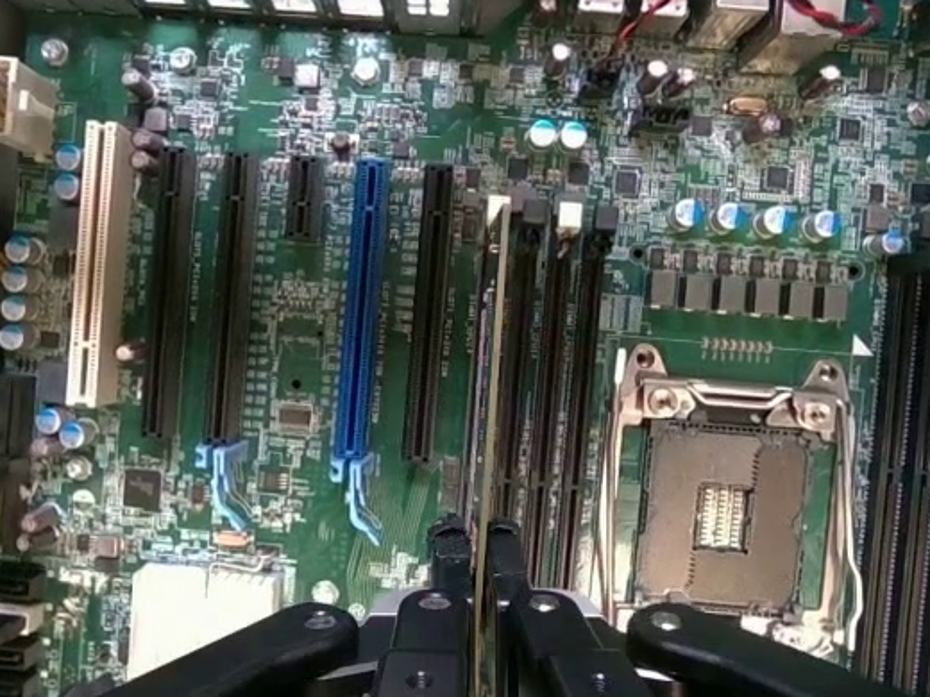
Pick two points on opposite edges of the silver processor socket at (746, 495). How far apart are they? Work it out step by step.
Actual span ≈ 7.5 cm
Opposite edges: (604, 477), (852, 510)
Span in pixels = sqrt((852 - 604)^2 + (510 - 477)^2) = 250 px
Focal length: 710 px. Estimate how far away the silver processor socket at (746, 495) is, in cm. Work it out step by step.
Distance from the camera = focal length * actual span / span in pixels = 710 * 7.5 / 250 = 21.3 cm
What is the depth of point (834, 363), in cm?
21.4
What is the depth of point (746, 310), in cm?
21.2
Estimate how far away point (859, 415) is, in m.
0.215
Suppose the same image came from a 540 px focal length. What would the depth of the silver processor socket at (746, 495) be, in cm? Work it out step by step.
Distance from the camera = focal length * actual span / span in pixels = 540 * 7.5 / 250 = 16.2 cm
